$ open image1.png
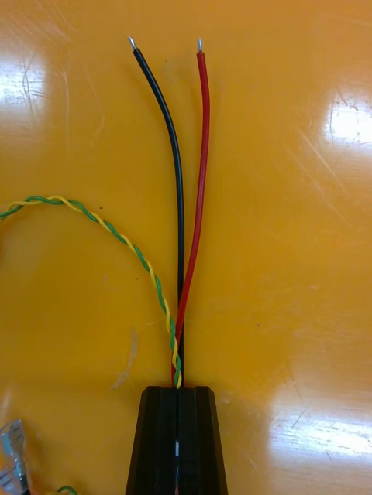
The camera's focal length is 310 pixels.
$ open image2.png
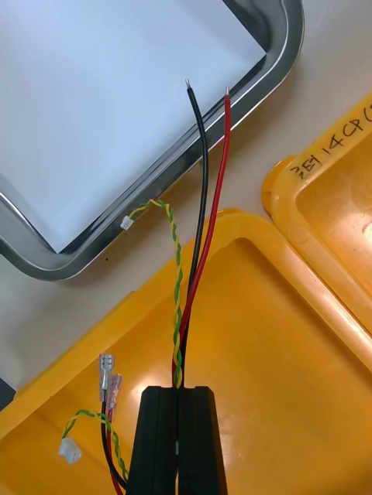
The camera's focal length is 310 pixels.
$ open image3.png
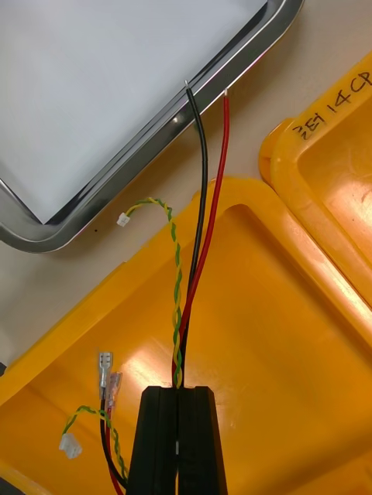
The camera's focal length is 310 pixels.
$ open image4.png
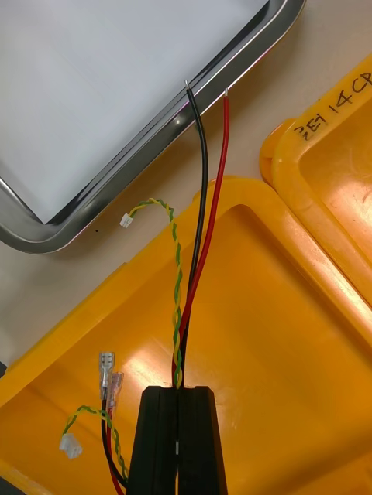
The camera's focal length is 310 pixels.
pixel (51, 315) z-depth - 27.4 cm.
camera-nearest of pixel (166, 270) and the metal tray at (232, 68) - The metal tray at (232, 68).
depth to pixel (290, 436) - 30.8 cm.
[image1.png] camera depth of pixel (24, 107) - 8.5 cm.
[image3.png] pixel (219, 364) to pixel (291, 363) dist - 6.5 cm.
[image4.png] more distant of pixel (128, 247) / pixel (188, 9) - Pixel (128, 247).
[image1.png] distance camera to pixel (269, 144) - 8.6 cm.
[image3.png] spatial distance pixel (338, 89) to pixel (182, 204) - 12.4 cm.
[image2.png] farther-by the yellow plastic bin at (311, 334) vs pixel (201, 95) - 4.6 cm.
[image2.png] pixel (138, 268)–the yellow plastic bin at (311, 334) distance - 15.7 cm.
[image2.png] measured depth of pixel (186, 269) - 18.3 cm.
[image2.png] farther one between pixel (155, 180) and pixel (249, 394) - Pixel (249, 394).
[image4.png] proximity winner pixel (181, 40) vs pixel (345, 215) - Pixel (181, 40).
